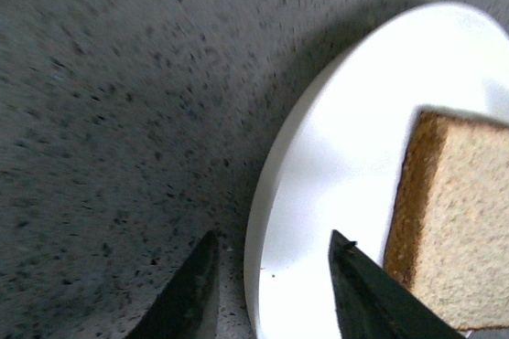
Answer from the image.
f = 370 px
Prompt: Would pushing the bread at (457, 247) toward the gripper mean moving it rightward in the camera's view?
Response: No.

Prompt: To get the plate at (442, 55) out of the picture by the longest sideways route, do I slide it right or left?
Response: Left.

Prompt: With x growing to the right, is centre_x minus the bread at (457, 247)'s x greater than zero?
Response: No.

